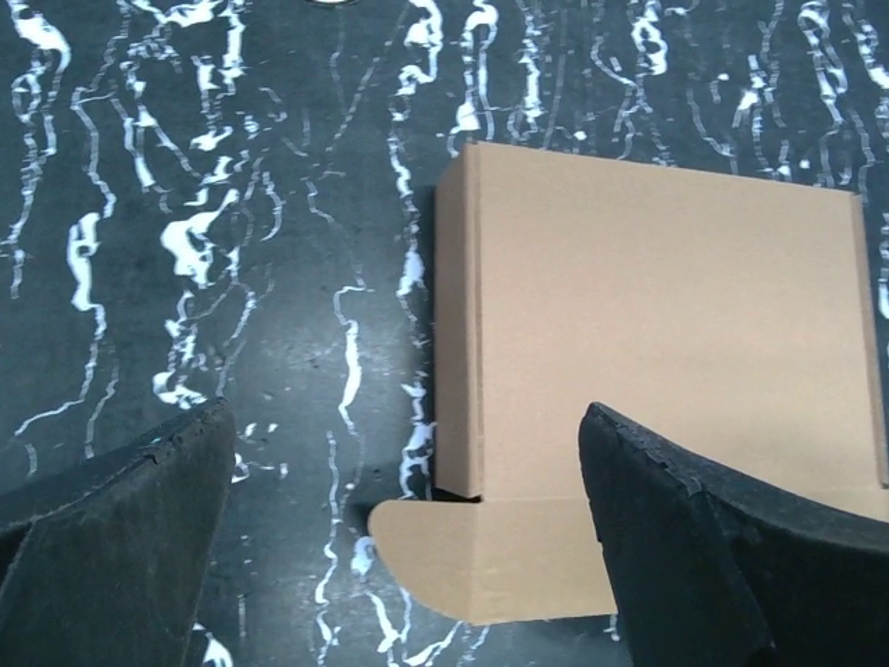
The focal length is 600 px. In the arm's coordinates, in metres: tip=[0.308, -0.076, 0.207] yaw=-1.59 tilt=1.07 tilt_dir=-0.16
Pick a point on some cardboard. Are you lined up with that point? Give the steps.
Cardboard: pixel (653, 288)
Going straight down, the gripper lands at: (320, 428)
Offset right in the image ~ 0.170 m
Offset up in the image ~ 0.075 m
Image right, in the arm's axes = (cos(yaw), sin(yaw)) = (cos(-1.59), sin(-1.59)) = (-0.019, -1.000)
Image up, in the arm's axes = (-sin(yaw), cos(yaw)) = (1.000, -0.019)
Move = offset right * image right + offset up * image up = 0.170 * (-0.019, -1.000) + 0.075 * (1.000, -0.019) = (0.072, -0.171) m
Target = tip + move = (0.308, -0.076) + (0.072, -0.171) = (0.380, -0.247) m
Distance to move = sqrt(0.072**2 + (-0.171)**2) = 0.186 m
Lined up (within 0.02 m)? 0.186 >= 0.02, so no
